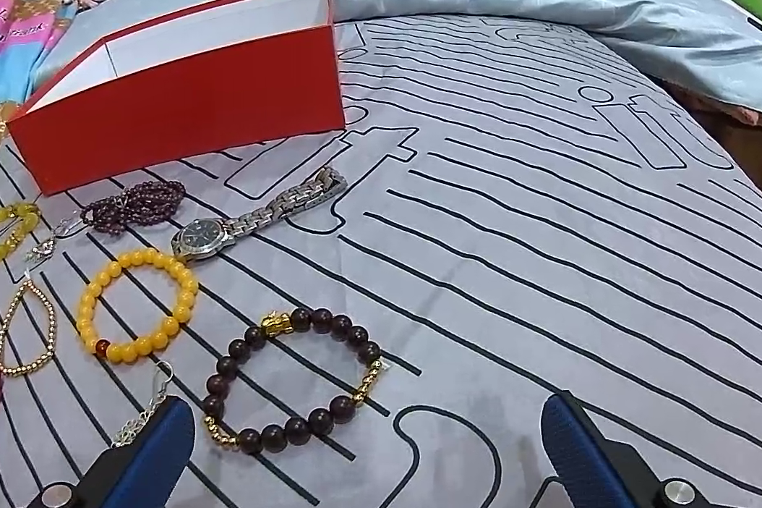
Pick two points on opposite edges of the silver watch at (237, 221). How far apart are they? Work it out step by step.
Physical span ≈ 8.7 cm
Edge pixels: (174, 251), (338, 173)
Apparent span = √((338 − 174)² + (251 − 173)²) = 182 px
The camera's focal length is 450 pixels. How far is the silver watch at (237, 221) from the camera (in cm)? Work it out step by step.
Depth = focal length × physical span ÷ apparent span = 450 × 8.7 ÷ 182 = 21.5 cm
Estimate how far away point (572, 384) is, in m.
0.138
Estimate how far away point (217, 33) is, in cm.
35.3
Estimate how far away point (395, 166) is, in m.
0.227
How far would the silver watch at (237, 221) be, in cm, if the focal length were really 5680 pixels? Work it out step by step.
Depth = focal length × physical span ÷ apparent span = 5680 × 8.7 ÷ 182 = 271.5 cm
